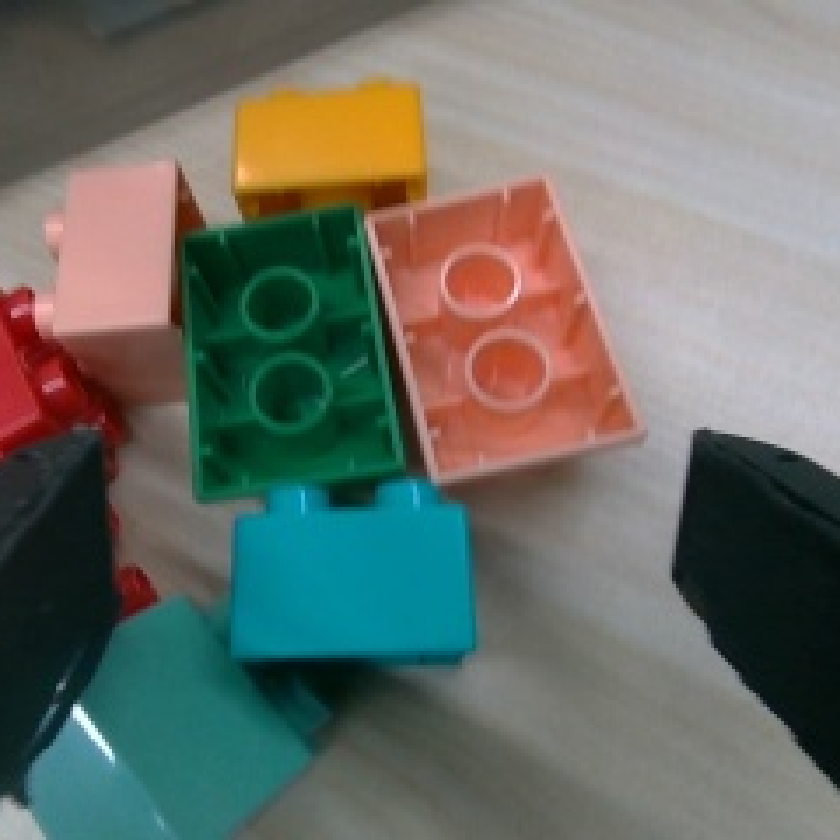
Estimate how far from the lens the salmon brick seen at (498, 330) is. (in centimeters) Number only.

12.3

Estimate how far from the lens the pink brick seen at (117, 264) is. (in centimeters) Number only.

12.3

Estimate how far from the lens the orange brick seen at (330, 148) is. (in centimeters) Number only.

12.5

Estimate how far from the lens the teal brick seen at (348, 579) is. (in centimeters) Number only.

9.9

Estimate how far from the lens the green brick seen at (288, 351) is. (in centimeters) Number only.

12.5

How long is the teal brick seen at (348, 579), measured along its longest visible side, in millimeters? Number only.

32

